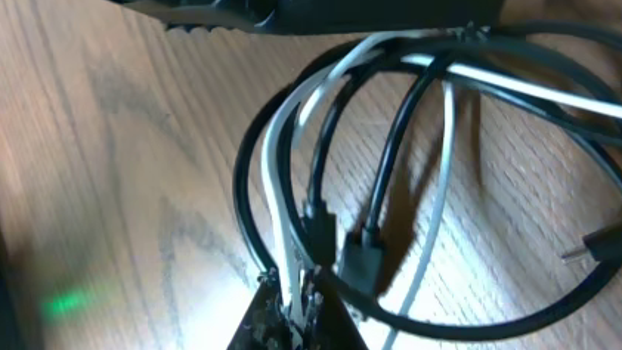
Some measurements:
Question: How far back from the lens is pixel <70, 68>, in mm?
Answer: 293 mm.

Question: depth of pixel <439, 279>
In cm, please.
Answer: 17 cm.

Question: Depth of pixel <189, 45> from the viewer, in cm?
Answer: 24 cm.

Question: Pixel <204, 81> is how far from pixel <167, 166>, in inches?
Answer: 2 in.

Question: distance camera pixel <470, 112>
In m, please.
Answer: 0.17 m.

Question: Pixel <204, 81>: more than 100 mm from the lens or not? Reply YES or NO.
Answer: YES.

